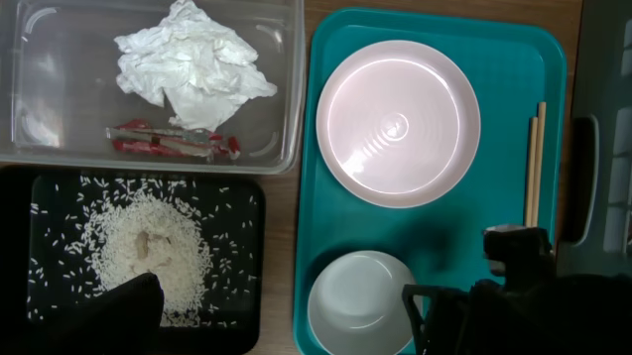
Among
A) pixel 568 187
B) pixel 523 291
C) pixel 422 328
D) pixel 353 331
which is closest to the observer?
pixel 523 291

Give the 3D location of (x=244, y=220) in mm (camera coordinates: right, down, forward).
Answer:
(-81, 49, 368)

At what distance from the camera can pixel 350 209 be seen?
376 millimetres

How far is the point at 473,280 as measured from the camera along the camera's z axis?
0.389 metres

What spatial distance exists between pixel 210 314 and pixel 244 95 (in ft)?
0.820

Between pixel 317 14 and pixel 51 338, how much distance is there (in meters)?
0.383

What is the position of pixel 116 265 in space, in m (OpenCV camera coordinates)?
(-0.221, 0.097, 0.355)

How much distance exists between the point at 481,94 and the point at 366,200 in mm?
193

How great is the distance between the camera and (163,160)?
1.088ft

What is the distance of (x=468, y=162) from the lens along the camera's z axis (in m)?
0.369

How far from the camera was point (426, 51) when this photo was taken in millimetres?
360

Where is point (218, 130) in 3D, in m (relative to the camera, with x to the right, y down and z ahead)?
(-0.108, -0.052, 0.357)

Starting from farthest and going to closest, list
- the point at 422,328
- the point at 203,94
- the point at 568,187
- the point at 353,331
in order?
1. the point at 568,187
2. the point at 353,331
3. the point at 203,94
4. the point at 422,328

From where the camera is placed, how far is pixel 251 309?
370 mm

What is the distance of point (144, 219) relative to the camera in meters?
0.357

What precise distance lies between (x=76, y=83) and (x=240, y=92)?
0.179 metres

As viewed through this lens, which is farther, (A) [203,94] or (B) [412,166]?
(B) [412,166]

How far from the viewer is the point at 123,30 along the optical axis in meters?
0.351

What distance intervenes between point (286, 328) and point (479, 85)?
0.369 meters

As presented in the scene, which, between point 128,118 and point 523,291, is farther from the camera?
point 128,118

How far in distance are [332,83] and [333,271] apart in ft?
0.697

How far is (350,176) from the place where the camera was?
37.3 centimetres

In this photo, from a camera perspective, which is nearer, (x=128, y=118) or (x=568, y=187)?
(x=128, y=118)
